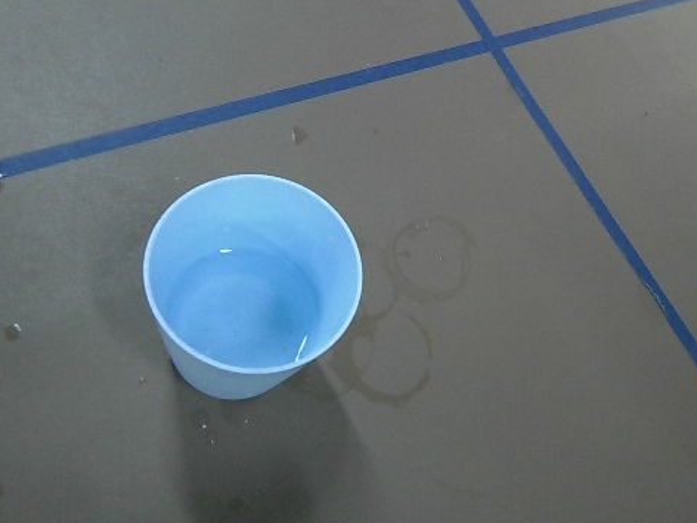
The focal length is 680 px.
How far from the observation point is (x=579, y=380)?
1.110 ft

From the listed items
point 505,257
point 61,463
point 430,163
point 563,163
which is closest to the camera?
point 61,463

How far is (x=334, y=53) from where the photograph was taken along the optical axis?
16.85 inches

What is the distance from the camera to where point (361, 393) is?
305 millimetres

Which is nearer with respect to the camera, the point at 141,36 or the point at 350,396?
the point at 350,396

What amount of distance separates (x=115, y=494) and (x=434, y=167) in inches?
9.34

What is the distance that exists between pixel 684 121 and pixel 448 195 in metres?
0.234

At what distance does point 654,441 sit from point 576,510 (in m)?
0.062

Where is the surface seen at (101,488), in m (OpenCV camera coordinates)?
(-0.089, 0.081, 0.257)

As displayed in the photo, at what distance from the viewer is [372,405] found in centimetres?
30.3

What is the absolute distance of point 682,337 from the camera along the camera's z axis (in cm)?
37.2

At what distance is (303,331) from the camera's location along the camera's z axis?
0.308 meters

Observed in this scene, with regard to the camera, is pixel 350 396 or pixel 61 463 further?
pixel 350 396

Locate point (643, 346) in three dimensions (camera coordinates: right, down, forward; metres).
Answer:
(0.159, 0.046, 0.361)

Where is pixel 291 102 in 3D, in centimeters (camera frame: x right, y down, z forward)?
(-3.3, -9.2, 39.3)

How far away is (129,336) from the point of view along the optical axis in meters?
0.292

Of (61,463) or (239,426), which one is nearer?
(61,463)

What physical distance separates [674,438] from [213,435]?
22.3 cm

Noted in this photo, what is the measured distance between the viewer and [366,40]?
44.4cm

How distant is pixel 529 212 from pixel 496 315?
81mm

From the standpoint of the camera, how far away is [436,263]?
356 millimetres

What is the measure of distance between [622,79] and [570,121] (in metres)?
0.085

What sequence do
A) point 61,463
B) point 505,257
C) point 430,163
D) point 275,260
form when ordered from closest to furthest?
point 61,463 → point 275,260 → point 505,257 → point 430,163
